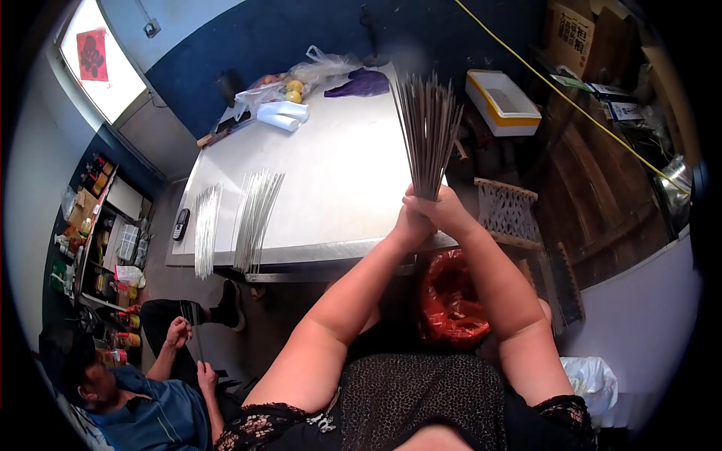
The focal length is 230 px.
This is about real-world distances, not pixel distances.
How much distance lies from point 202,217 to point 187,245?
9.9cm

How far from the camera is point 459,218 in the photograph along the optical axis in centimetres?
33.8

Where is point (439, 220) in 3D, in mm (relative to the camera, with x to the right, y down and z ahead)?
(129, 3, 352)

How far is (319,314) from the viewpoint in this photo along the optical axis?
1.049 feet

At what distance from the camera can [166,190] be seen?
5.254 ft

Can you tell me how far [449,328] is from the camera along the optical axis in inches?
23.11

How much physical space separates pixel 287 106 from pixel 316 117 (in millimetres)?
112

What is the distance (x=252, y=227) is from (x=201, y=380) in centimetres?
51.0

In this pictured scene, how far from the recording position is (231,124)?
2.652 feet

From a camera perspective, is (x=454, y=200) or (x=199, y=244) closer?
(x=454, y=200)

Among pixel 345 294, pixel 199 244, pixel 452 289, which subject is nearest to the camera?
pixel 345 294

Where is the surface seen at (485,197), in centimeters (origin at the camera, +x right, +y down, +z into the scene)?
(46.4, -7.3, 74.5)

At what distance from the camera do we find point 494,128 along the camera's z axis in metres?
0.750

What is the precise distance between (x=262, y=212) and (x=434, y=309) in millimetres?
540

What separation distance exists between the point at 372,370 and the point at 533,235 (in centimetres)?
72.9

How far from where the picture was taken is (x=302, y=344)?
0.268 m

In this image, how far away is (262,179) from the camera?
61.3 centimetres

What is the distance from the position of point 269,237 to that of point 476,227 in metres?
0.444

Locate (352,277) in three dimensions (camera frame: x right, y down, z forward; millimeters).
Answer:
(-8, 95, 358)

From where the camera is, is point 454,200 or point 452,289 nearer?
point 454,200

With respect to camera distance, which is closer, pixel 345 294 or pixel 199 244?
pixel 345 294

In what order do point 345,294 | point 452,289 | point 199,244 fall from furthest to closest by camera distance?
point 452,289
point 199,244
point 345,294

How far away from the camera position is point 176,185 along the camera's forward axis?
1478mm
